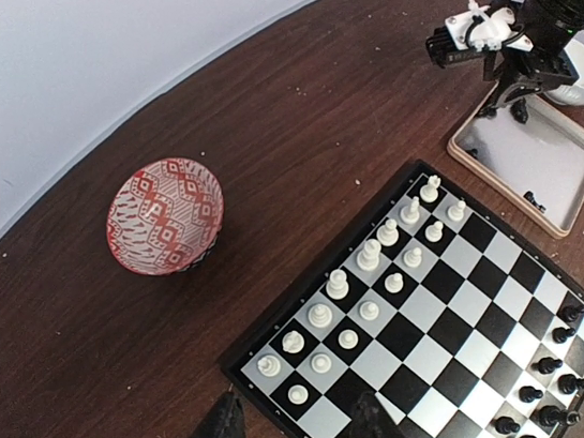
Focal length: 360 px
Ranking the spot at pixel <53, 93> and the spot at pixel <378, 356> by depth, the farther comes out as the spot at pixel <53, 93>.
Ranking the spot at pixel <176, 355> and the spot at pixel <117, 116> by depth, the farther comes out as the spot at pixel <117, 116>.
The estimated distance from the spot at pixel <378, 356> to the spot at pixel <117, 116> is 45.5 cm.
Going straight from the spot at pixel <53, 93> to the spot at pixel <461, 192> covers 49.1 cm.
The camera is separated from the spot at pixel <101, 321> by 33.0 cm.
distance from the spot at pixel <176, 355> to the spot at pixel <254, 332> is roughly 8.1 cm
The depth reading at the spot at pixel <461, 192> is 33.6 cm.
